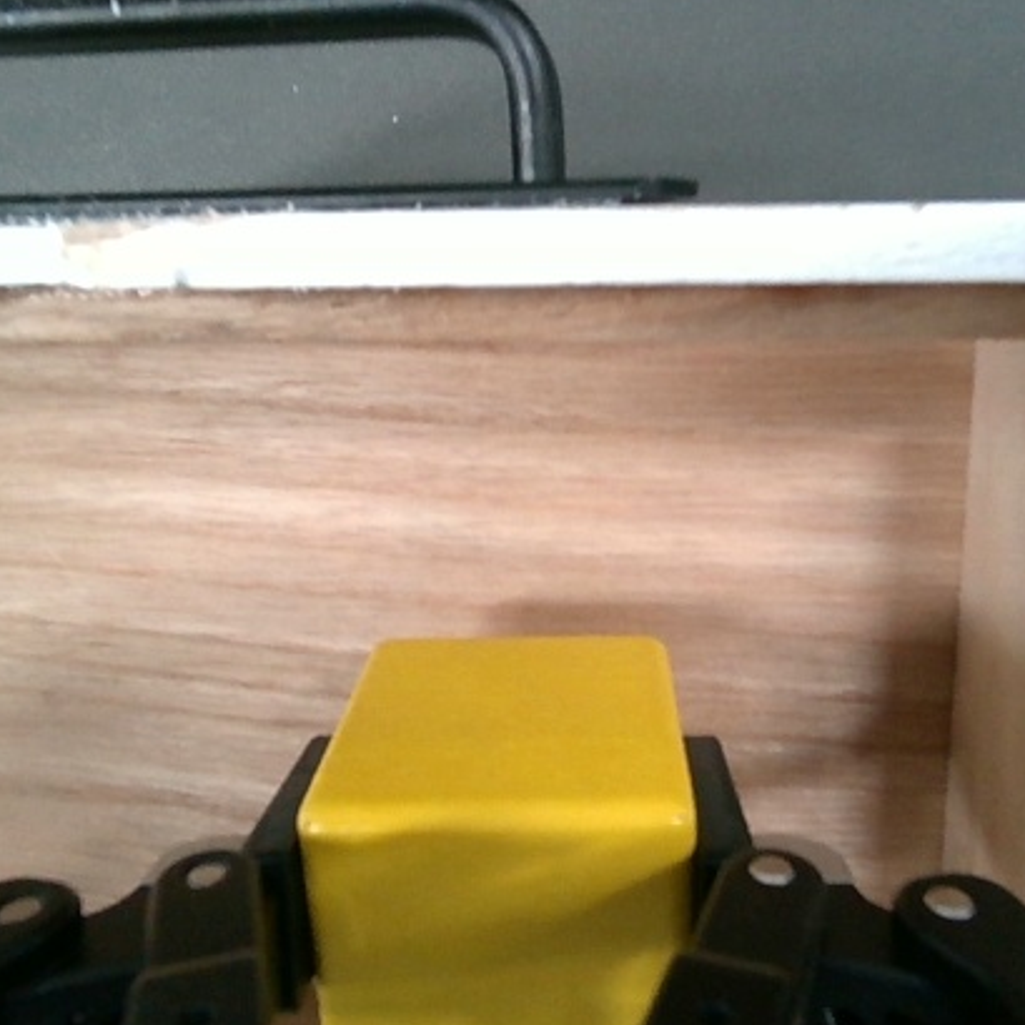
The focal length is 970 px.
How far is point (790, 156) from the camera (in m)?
0.278
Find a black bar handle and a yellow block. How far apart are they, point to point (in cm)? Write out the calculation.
Black bar handle: at (392, 3), depth: about 14.6 cm
Yellow block: at (497, 818), depth: about 11.6 cm
Difference across the image: about 11.3 cm
Depth difference = 14.6 - 11.6 = 3.0 cm
Total distance = sqrt(difference across the image^2 + depth difference^2) = sqrt(11.3^2 + 3.0^2) = 11.7 cm
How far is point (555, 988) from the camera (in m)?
0.121
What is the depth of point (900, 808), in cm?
20.2
